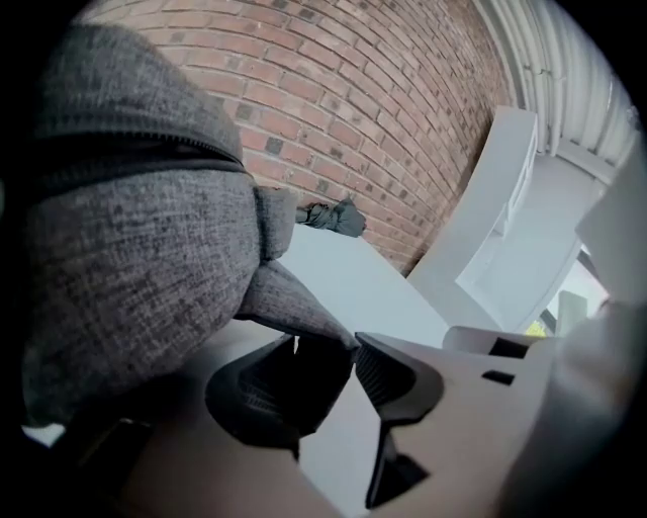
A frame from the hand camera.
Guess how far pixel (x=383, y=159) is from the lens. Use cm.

46.2 centimeters

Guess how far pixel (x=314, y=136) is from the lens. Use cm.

35.5 centimeters

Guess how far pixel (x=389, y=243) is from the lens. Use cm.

74.9 centimeters

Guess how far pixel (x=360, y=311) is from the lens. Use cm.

22.9 centimeters

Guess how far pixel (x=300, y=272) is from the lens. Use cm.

24.7 centimeters

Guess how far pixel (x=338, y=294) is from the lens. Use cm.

24.0 centimeters

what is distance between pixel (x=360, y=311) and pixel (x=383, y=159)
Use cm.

51.8 centimeters

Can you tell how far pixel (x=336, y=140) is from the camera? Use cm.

37.9 centimeters

